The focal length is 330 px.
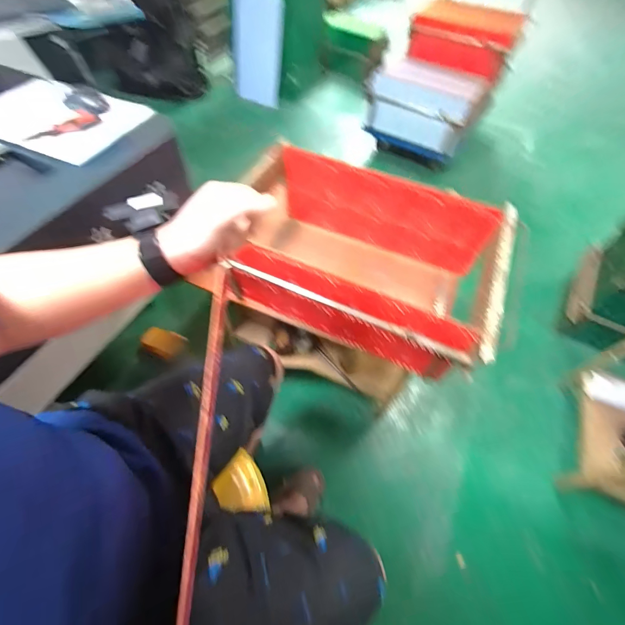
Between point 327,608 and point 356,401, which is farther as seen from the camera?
point 356,401

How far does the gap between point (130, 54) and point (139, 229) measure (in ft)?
8.622

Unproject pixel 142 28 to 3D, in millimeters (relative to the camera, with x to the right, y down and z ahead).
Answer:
(-1092, -1821, 2085)

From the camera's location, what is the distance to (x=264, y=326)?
110.2 cm

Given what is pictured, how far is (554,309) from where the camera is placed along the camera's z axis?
1410 millimetres

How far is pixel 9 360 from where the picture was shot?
0.565 metres

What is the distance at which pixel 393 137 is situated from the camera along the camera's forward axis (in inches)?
76.53

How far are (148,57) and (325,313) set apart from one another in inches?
98.39

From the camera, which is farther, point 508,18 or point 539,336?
point 508,18

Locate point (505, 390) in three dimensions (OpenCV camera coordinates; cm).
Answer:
(77.5, 31.3, 130.4)

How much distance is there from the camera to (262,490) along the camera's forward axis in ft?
2.031

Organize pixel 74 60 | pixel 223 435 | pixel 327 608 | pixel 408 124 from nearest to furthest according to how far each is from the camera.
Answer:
1. pixel 327 608
2. pixel 223 435
3. pixel 408 124
4. pixel 74 60

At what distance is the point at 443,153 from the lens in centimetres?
180.6

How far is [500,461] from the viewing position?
47.61 inches

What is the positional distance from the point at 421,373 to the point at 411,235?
361 mm

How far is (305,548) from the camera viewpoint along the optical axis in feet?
1.550

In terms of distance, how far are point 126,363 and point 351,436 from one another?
914 mm

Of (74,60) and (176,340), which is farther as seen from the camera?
(74,60)

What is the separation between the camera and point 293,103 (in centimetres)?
244.9

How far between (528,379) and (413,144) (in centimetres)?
139.8

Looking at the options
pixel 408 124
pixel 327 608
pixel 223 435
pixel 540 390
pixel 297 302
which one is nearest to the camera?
pixel 327 608

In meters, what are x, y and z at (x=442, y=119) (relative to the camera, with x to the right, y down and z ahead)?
(0.652, -0.964, 1.627)

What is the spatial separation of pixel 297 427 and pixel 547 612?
879mm
